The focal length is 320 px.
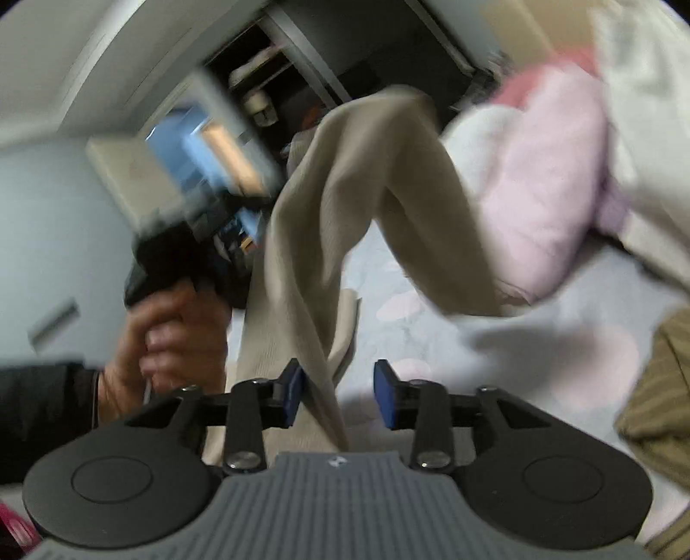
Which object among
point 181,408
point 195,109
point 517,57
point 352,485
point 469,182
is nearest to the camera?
point 352,485

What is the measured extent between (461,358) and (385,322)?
13.3 cm

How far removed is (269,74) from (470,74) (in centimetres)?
160.7

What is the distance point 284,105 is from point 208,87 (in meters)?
0.709

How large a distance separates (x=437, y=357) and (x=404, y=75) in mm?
2242

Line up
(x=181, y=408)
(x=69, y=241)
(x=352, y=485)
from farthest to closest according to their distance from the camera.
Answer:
1. (x=69, y=241)
2. (x=181, y=408)
3. (x=352, y=485)

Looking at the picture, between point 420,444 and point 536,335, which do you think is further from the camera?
point 536,335

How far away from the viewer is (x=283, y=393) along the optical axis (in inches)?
3.71

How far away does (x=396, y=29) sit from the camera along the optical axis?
168.8cm

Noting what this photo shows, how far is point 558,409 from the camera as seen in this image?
165mm

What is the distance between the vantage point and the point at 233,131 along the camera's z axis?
2.342 metres

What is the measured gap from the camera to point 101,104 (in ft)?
5.928

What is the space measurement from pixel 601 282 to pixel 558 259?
5.0 cm

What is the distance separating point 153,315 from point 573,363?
0.308 m

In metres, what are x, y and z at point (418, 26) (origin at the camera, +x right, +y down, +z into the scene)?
(0.544, -1.865, 1.656)

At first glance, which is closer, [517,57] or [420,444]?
[420,444]

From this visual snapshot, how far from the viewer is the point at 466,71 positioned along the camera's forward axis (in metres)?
1.718

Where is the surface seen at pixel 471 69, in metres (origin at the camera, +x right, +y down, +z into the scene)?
(0.885, -1.509, 1.683)

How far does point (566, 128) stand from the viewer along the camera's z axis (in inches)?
8.62

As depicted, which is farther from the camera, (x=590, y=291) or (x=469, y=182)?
(x=469, y=182)

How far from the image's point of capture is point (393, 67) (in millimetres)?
1840

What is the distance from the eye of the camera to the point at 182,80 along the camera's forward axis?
218.5 centimetres

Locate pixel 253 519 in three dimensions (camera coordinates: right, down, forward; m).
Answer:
(-0.014, 0.036, 0.039)
